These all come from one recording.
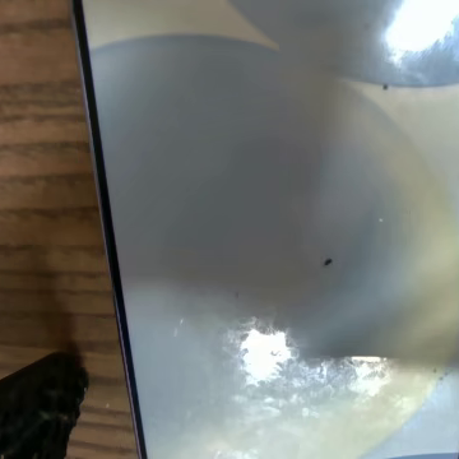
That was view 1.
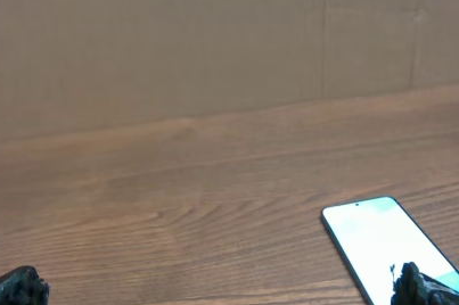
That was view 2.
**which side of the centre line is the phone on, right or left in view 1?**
right

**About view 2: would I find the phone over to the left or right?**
right

